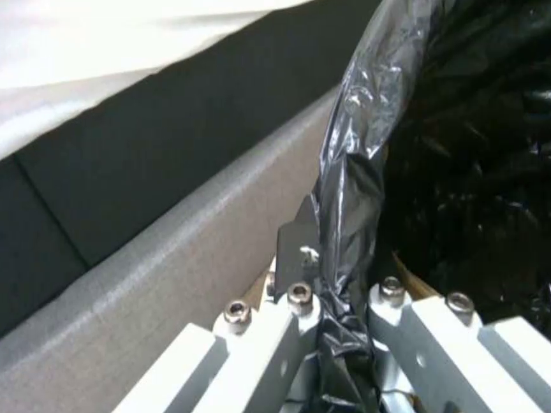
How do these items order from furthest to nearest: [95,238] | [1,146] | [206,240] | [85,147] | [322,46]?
[322,46] > [206,240] > [95,238] > [85,147] > [1,146]

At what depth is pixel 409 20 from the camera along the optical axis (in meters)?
0.111

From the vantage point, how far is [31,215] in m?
0.289

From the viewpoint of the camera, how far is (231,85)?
376 mm

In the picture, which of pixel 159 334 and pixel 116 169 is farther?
pixel 159 334

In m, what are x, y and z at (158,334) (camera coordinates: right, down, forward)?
(-0.153, 0.126, 0.407)

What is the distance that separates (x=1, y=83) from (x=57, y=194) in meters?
0.104

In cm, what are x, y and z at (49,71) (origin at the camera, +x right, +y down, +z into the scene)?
(-16.5, -7.4, 22.8)

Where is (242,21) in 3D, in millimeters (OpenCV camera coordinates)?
(-35, -145, 327)

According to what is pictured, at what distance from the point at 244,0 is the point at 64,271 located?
283 mm

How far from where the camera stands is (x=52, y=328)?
31.6 centimetres

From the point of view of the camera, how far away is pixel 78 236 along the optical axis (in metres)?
0.323

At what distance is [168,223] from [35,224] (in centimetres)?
12.7

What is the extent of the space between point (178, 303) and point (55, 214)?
165mm

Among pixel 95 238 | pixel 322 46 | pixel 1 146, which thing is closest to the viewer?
pixel 1 146

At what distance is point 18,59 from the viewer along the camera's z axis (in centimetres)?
21.2

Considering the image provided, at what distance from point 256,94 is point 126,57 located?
6.82 inches

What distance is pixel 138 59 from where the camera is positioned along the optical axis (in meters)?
0.271

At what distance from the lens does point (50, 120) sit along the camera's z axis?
0.803ft

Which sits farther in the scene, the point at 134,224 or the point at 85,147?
the point at 134,224

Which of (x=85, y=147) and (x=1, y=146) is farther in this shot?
(x=85, y=147)

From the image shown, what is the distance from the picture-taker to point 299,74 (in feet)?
1.450

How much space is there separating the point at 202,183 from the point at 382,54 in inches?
12.43
